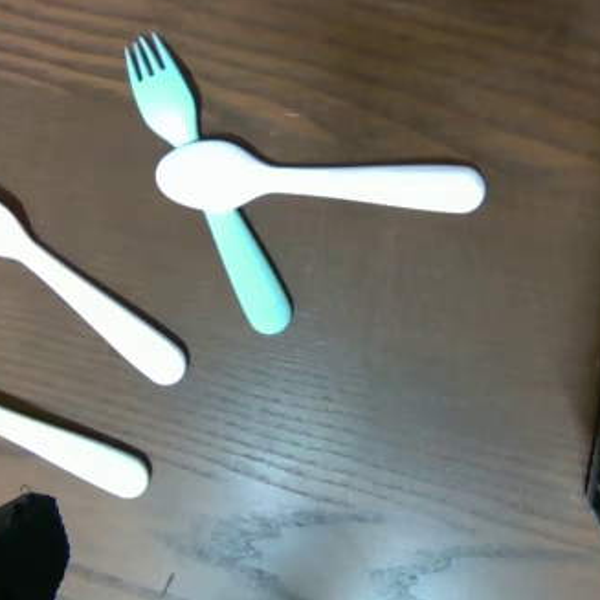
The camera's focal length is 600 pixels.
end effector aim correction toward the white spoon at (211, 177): Left by 5.9 centimeters and up by 0.6 centimeters
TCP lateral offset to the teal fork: Left by 8.2 centimeters
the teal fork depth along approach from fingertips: 23.5 centimeters
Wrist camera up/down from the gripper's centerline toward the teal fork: Up
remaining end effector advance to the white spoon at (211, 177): 22.0 centimeters
